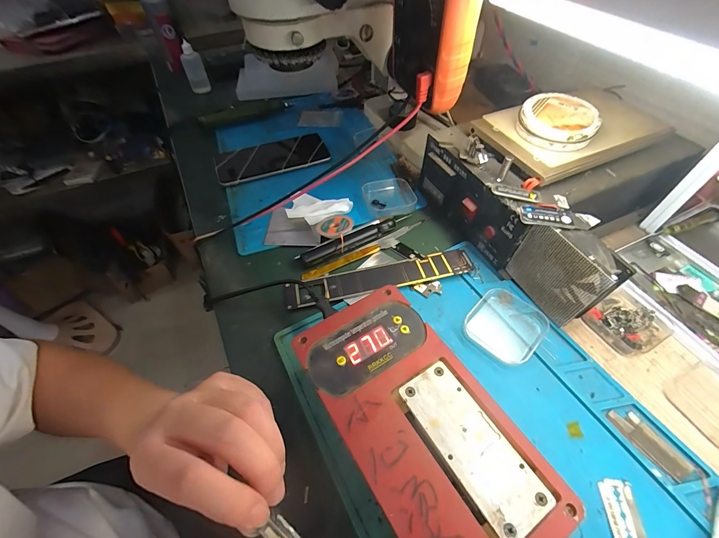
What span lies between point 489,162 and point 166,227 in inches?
56.03

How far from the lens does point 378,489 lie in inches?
7.46

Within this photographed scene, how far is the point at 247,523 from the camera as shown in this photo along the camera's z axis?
0.533ft

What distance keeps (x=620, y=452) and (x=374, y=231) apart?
29.4 centimetres

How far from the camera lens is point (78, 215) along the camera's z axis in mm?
1247

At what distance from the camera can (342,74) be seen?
608 millimetres

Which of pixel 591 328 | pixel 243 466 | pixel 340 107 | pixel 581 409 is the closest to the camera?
pixel 243 466

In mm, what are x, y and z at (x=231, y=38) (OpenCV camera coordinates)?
(-260, -470, 647)

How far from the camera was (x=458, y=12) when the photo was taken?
231mm

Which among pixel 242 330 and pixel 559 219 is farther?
pixel 242 330

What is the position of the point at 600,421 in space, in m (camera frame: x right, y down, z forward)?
(0.197, 0.125, 0.260)

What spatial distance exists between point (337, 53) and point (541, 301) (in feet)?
1.993

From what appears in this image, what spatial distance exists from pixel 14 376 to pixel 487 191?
1.469 feet

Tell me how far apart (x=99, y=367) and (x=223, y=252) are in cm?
16.0

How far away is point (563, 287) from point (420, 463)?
0.203m

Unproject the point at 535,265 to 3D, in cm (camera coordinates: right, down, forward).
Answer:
(17.0, -0.4, 30.8)

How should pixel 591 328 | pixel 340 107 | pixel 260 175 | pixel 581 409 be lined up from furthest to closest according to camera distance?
1. pixel 340 107
2. pixel 260 175
3. pixel 591 328
4. pixel 581 409

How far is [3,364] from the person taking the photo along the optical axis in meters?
0.264

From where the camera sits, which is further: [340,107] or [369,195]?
[340,107]

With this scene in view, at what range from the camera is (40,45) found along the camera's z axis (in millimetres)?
630

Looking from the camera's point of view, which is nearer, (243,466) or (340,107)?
(243,466)

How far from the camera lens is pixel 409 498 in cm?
18.6

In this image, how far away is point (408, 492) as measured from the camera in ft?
0.616
